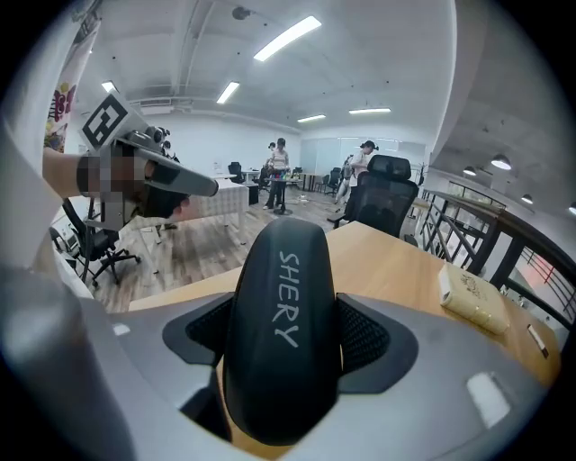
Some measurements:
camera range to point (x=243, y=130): 442 cm
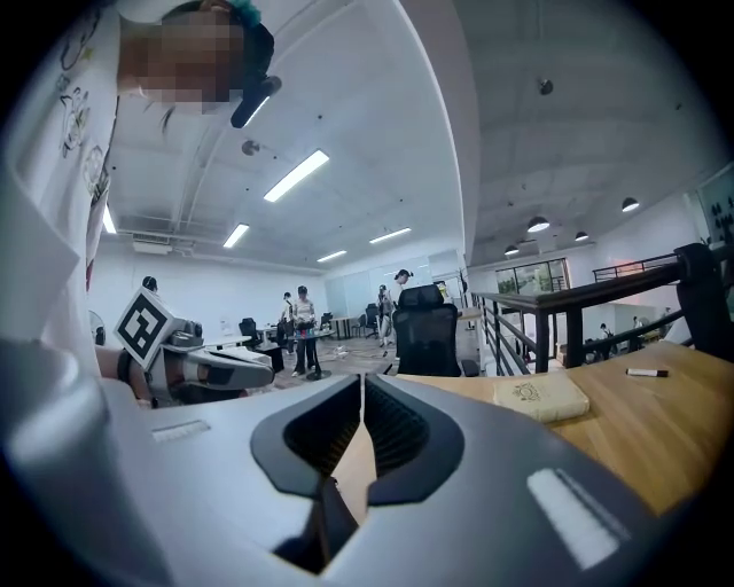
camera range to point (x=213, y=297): 381 cm
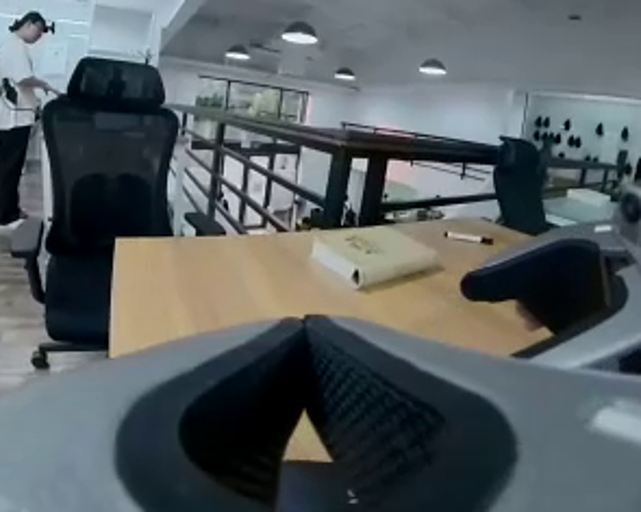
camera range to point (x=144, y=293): 47 cm
